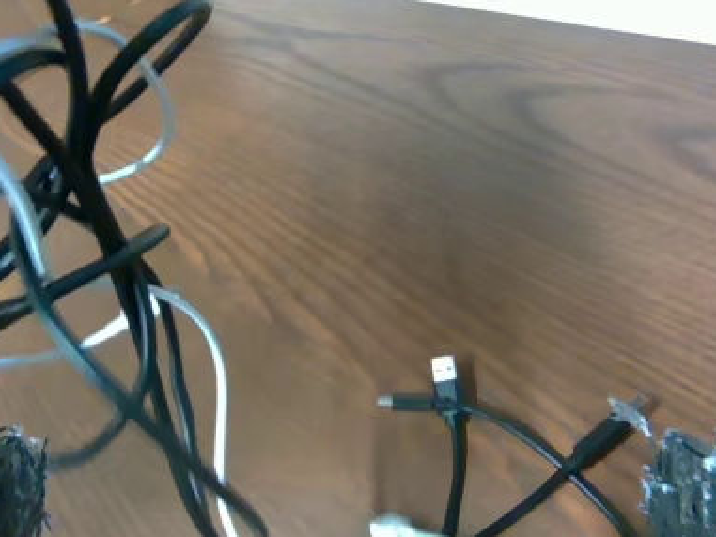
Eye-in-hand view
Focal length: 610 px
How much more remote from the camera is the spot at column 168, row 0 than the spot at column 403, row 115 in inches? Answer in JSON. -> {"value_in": 11.9}
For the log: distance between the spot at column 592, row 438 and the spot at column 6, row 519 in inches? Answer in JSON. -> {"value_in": 10.4}
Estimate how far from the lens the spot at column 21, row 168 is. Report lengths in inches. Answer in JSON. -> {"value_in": 24.1}
